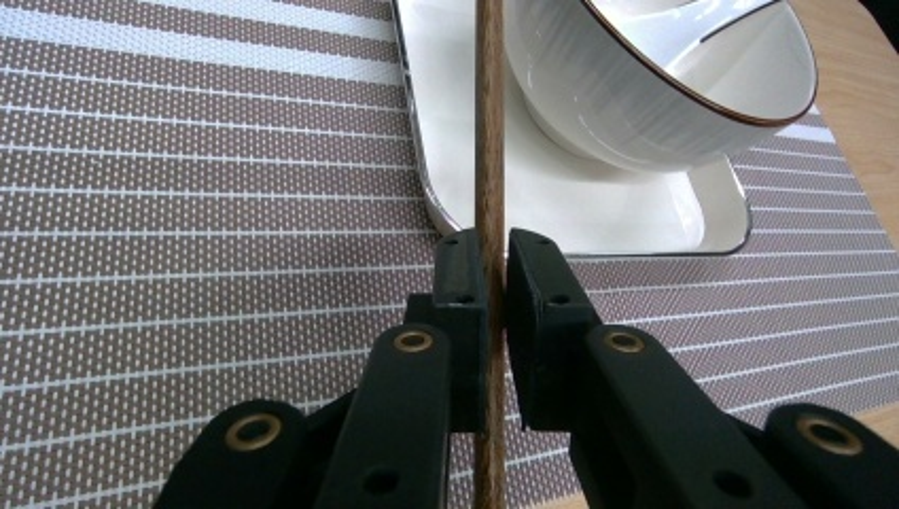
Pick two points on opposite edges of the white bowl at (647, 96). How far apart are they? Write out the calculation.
True span ≈ 10.2 cm
Edge pixels: (520, 85), (817, 85)
Apparent span = 817 - 520 = 297 px
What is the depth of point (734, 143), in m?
0.143
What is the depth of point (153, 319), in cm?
11.8
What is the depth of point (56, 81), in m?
0.132
